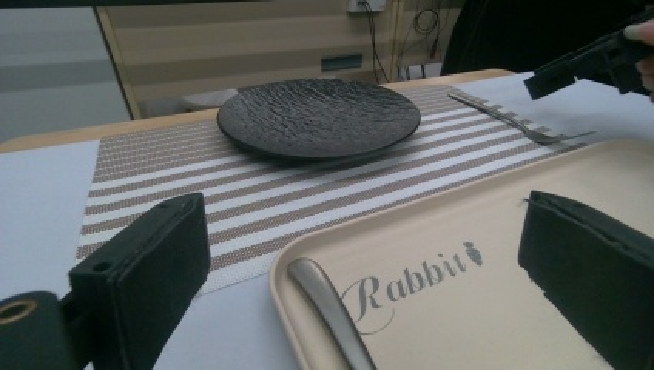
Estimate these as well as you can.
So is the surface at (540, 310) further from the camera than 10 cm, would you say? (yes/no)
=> Yes.
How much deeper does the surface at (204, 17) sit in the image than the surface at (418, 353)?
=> 107.2 cm.
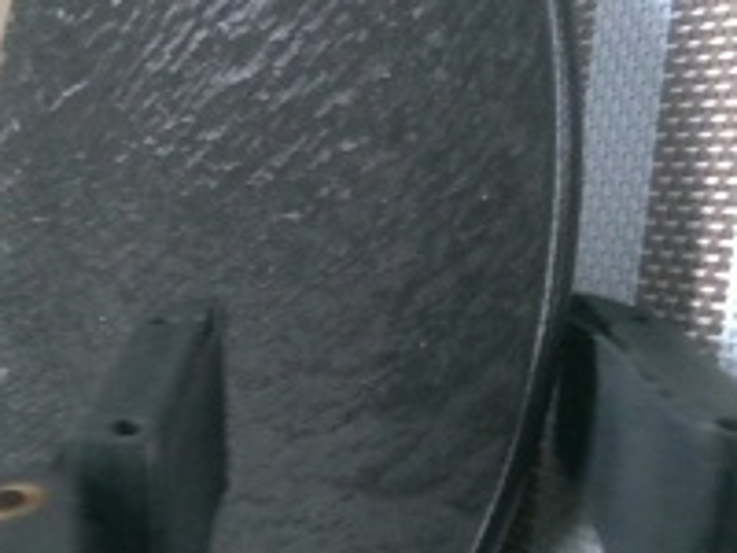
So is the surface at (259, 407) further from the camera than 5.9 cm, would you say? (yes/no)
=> Yes.
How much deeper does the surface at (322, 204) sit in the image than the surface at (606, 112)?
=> 2.9 cm.
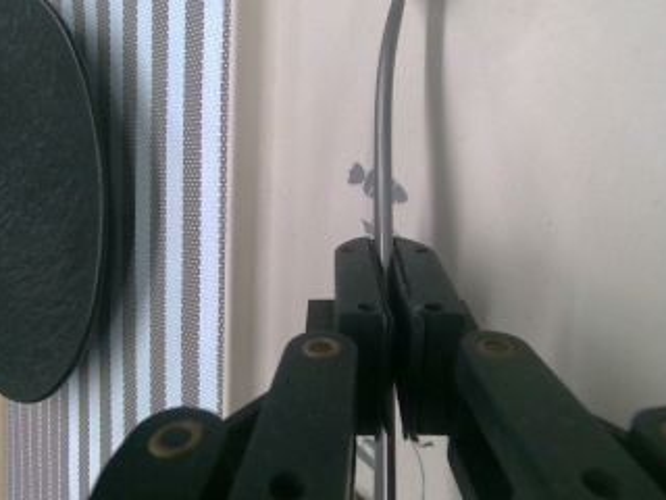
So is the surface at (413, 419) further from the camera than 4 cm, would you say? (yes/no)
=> Yes.
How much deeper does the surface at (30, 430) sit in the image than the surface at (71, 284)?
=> 6.8 cm.
